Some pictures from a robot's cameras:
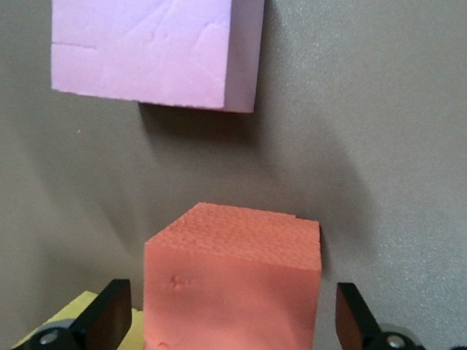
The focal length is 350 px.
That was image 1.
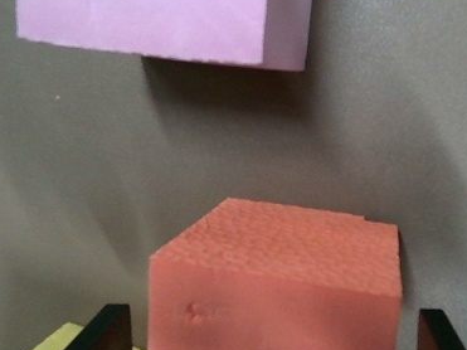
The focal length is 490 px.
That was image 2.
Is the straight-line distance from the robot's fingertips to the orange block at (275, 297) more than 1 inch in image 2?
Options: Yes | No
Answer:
Yes
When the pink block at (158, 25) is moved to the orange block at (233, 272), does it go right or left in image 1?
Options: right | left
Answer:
right
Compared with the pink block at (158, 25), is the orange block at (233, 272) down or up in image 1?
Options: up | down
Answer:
down
